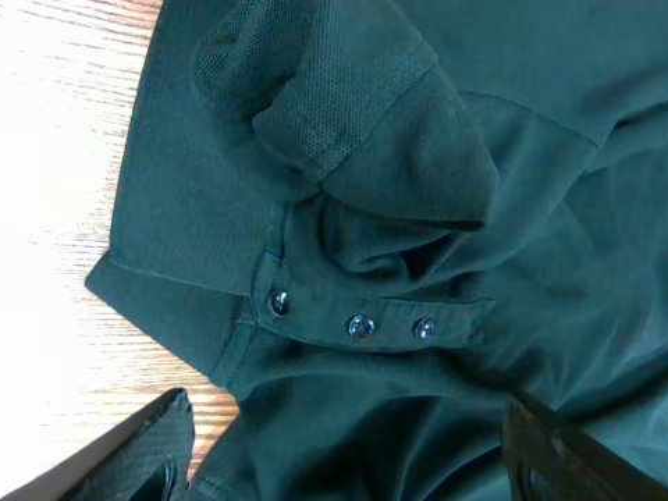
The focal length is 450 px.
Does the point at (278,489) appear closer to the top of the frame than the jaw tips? no
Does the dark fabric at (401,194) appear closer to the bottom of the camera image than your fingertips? no
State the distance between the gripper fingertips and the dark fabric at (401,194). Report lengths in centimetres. around 11.2 centimetres
